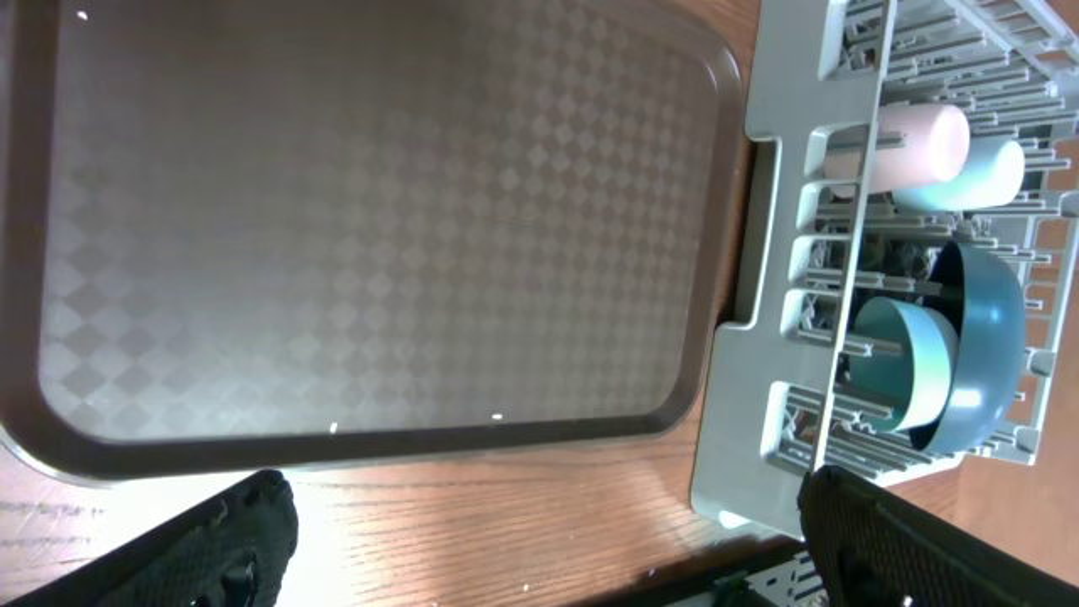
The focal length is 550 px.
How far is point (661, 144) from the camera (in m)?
0.39
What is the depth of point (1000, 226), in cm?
66.3
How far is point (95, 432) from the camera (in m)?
0.24
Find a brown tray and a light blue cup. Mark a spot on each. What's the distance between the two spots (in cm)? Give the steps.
Brown tray: pixel (368, 226), depth ≈ 29.1 cm
Light blue cup: pixel (907, 378), depth ≈ 42.9 cm
Gap in the image plane ≈ 39.4 cm
Depth gap = 42.9 - 29.1 = 13.8 cm
Straight-line distance = sqrt(gap in the image plane^2 + depth gap^2) = sqrt(39.4^2 + 13.8^2) = 41.7 cm
